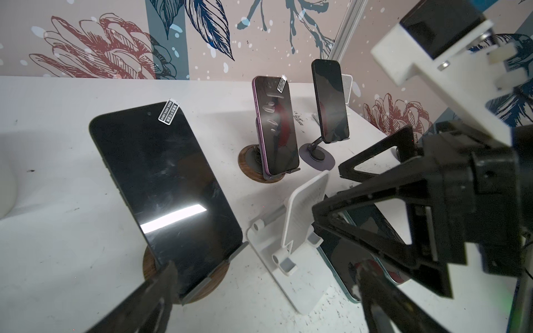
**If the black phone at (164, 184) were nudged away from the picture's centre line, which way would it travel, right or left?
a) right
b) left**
b

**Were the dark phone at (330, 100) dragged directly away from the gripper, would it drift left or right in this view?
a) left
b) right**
b

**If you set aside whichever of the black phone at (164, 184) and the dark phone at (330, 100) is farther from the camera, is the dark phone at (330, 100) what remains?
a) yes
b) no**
b

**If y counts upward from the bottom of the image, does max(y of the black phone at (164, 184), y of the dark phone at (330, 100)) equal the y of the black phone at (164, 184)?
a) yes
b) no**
b

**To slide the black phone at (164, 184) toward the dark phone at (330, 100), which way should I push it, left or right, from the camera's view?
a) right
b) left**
a

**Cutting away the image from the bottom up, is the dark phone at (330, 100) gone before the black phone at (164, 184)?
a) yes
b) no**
b

